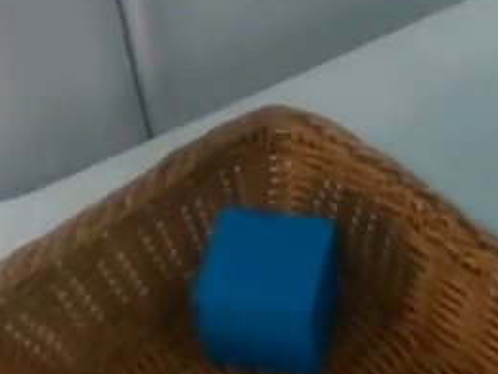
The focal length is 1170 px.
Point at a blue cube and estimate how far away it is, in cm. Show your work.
Position in the image: (269, 275)
Edges: (254, 366), (276, 213)
Apparent size = sqrt((276 - 254)^2 + (366 - 213)^2) = 155 px
True size ≈ 6.6 cm
Distance = focal length * true size / apparent size = 1170 * 6.6 / 155 = 49.8 cm
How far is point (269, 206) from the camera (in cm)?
54.3
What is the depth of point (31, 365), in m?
0.48
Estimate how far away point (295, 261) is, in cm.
47.5
